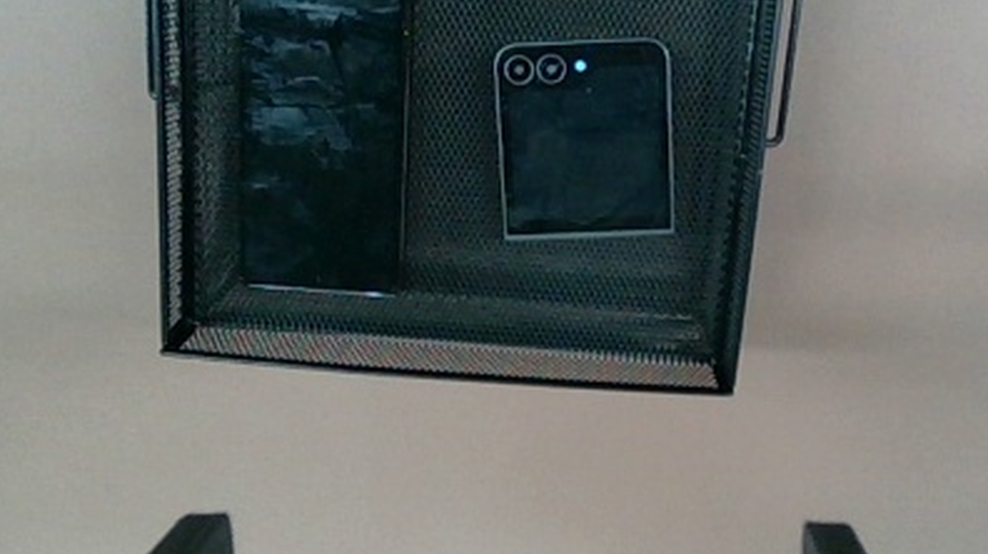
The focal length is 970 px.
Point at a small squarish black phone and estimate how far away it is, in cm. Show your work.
Pixel: (580, 103)
Edge pixels: (581, 40), (588, 237)
Apparent size = √((588 − 581)² + (237 − 40)²) = 197 px
Physical size ≈ 10.2 cm
Distance from the camera = focal length × physical size / apparent size = 970 × 10.2 / 197 = 50.2 cm
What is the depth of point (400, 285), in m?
0.500
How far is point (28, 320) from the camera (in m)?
0.564
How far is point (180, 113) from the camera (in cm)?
41.3
